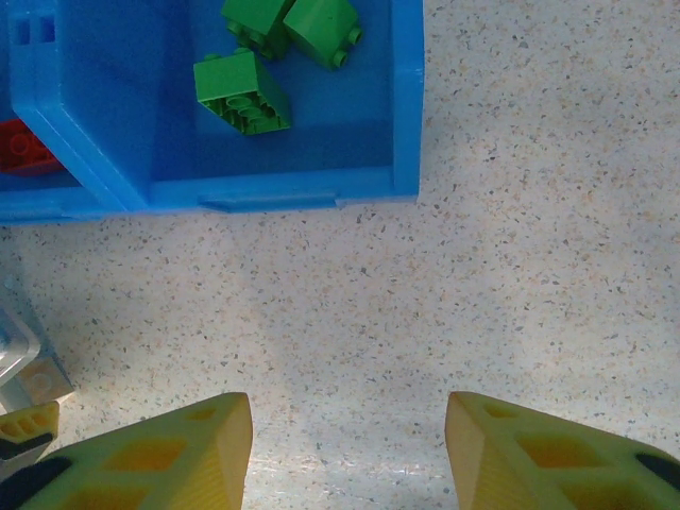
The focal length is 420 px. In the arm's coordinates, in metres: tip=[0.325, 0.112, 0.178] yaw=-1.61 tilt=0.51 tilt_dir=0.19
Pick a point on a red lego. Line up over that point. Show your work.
Red lego: pixel (24, 156)
Where the gripper would land: (381, 323)
Offset right in the picture ~ -0.224 m
Offset up in the picture ~ 0.108 m
Picture right, in the arm's axes = (cos(yaw), sin(yaw)) = (cos(-1.61), sin(-1.61)) = (-0.039, -0.999)
Picture up, in the arm's axes = (-sin(yaw), cos(yaw)) = (0.999, -0.039)
Move = offset right * picture right + offset up * picture up = -0.224 * (-0.039, -0.999) + 0.108 * (0.999, -0.039) = (0.117, 0.220) m
Goal = tip + move = (0.325, 0.112) + (0.117, 0.220) = (0.442, 0.332) m
Length of the move = sqrt(0.117**2 + 0.220**2) = 0.249 m
Lined up already (within 0.02 m)? 0.249 >= 0.02, so no
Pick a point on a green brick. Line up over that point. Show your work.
Green brick: pixel (256, 21)
Where the gripper would land: (381, 323)
Offset right in the picture ~ -0.065 m
Offset up in the picture ~ 0.172 m
Picture right, in the arm's axes = (cos(yaw), sin(yaw)) = (cos(-1.61), sin(-1.61)) = (-0.039, -0.999)
Picture up, in the arm's axes = (-sin(yaw), cos(yaw)) = (0.999, -0.039)
Move = offset right * picture right + offset up * picture up = -0.065 * (-0.039, -0.999) + 0.172 * (0.999, -0.039) = (0.174, 0.058) m
Goal = tip + move = (0.325, 0.112) + (0.174, 0.058) = (0.499, 0.170) m
Length of the move = sqrt(0.174**2 + 0.058**2) = 0.183 m
Lined up already (within 0.02 m)? 0.183 >= 0.02, so no
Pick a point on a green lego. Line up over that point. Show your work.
Green lego: pixel (237, 89)
Where the gripper would land: (381, 323)
Offset right in the picture ~ -0.064 m
Offset up in the picture ~ 0.120 m
Picture right, in the arm's axes = (cos(yaw), sin(yaw)) = (cos(-1.61), sin(-1.61)) = (-0.039, -0.999)
Picture up, in the arm's axes = (-sin(yaw), cos(yaw)) = (0.999, -0.039)
Move = offset right * picture right + offset up * picture up = -0.064 * (-0.039, -0.999) + 0.120 * (0.999, -0.039) = (0.122, 0.059) m
Goal = tip + move = (0.325, 0.112) + (0.122, 0.059) = (0.447, 0.171) m
Length of the move = sqrt(0.122**2 + 0.059**2) = 0.136 m
Lined up already (within 0.02 m)? 0.136 >= 0.02, so no
